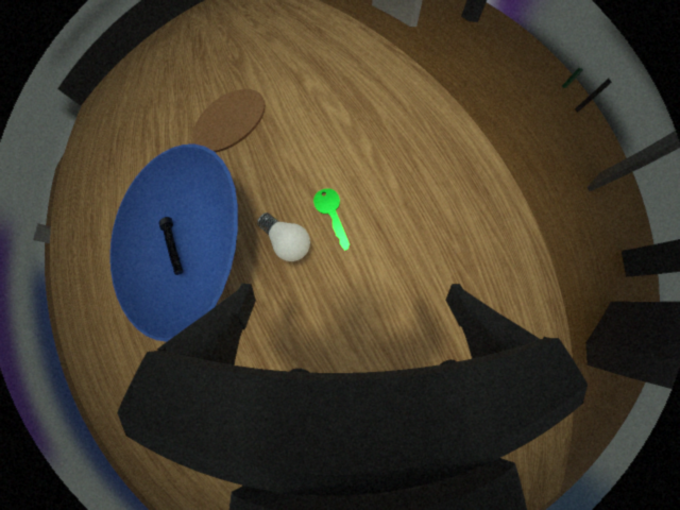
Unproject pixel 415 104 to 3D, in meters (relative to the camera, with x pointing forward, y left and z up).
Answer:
(0.190, -0.081, 0.160)

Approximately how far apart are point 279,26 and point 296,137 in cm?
28.6

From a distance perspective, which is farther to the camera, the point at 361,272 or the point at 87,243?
the point at 87,243

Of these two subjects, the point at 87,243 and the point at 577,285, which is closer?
the point at 87,243

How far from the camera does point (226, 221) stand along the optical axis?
169mm

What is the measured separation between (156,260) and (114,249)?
56 mm

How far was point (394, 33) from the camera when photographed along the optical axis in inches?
48.01

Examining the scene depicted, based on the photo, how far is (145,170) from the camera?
15.4 cm

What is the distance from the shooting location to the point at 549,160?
102.7cm

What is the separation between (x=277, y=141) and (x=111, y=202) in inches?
11.28

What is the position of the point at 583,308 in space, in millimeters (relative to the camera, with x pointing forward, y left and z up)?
(891, -1801, -396)

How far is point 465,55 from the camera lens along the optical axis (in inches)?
45.98

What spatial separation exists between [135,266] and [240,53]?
1.089ft

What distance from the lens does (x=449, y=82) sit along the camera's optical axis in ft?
3.691

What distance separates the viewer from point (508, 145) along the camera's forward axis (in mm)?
1051

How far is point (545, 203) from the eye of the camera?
0.996 metres

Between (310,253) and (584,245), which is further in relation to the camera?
(584,245)
